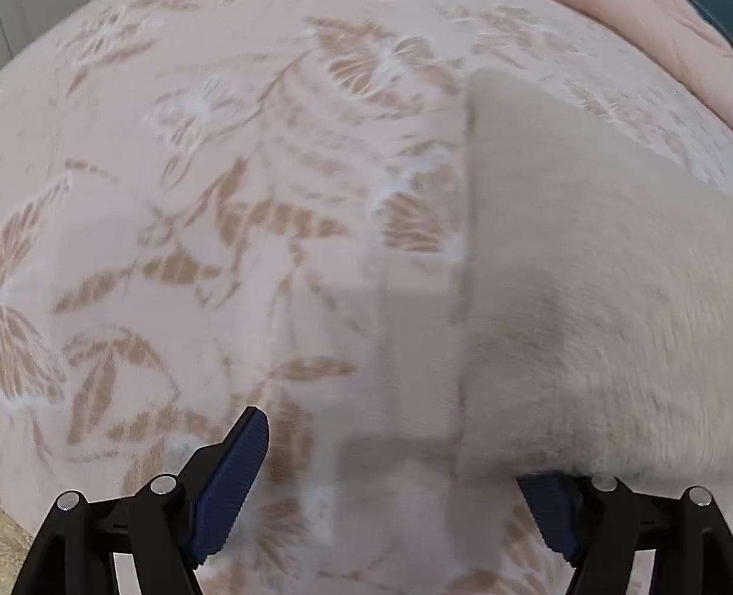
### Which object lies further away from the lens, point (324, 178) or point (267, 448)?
Point (324, 178).

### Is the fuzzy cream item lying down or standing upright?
Lying down

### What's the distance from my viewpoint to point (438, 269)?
17.6 centimeters.

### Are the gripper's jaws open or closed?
Open

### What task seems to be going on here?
The gripper seems to be handling a soft cream fabric item on a bed.

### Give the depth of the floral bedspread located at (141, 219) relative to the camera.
15.4 centimeters.

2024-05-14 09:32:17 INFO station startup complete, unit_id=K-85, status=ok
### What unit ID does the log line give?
K-85

